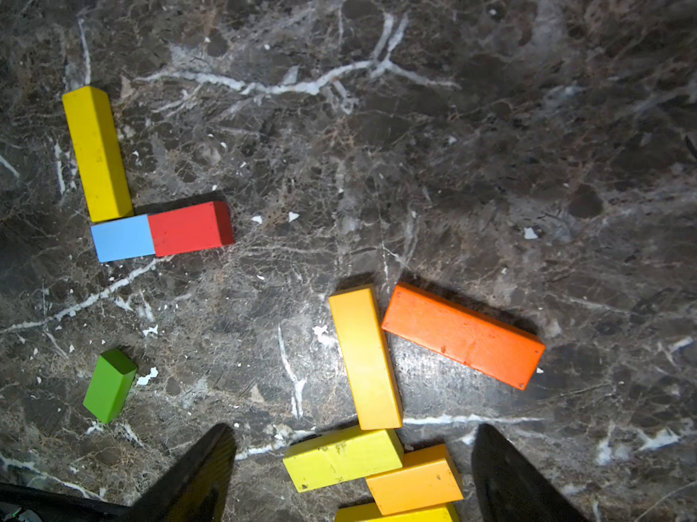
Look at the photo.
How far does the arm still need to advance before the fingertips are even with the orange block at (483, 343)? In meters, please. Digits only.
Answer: 0.071
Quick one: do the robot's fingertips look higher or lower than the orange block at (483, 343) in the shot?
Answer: lower
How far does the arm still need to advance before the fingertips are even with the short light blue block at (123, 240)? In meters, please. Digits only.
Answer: 0.146
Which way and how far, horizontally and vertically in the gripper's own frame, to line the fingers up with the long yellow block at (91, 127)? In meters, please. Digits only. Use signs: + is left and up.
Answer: [0.193, 0.077]
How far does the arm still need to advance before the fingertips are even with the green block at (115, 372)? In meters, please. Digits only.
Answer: 0.123
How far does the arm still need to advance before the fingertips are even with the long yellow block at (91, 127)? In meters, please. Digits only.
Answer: 0.172
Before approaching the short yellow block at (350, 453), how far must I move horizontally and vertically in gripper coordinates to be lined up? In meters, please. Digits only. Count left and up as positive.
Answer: [0.001, -0.113]
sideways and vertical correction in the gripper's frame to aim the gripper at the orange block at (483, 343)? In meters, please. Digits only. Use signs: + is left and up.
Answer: [-0.076, -0.025]
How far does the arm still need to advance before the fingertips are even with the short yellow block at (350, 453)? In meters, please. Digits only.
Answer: 0.066
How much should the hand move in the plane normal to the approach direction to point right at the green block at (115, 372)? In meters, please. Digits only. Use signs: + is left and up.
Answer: [0.204, -0.101]
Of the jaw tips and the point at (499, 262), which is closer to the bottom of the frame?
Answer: the jaw tips
